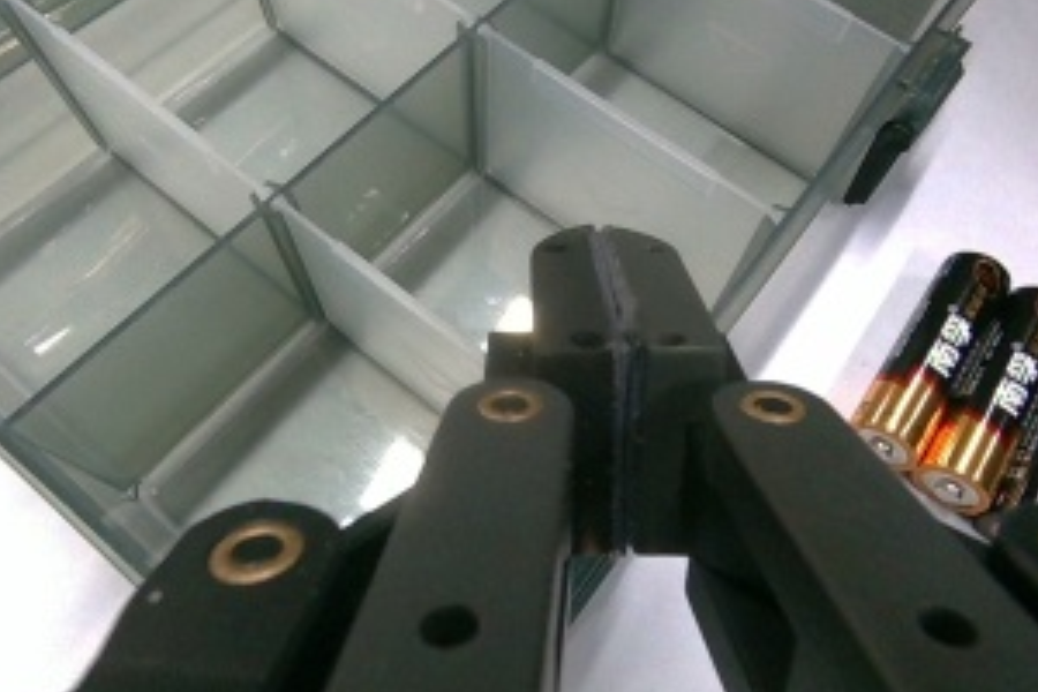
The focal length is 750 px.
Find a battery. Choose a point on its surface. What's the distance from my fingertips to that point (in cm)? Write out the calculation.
Where the fingertips would meet: at (586, 327), depth ≈ 10.8 cm
Battery: at (897, 416), depth ≈ 13.9 cm
Forward = object depth - fingertip depth = 13.9 - 10.8 = 3.1 cm
Right of the fingertips ≈ 5.9 cm
Down from the fingertips ≈ 1.5 cm
Total distance = √(forward² + right² + down²) = √(3.1² + 5.9² + 1.5²) = 6.8 cm
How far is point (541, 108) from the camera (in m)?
0.14
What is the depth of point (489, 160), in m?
0.16
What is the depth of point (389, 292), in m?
0.11
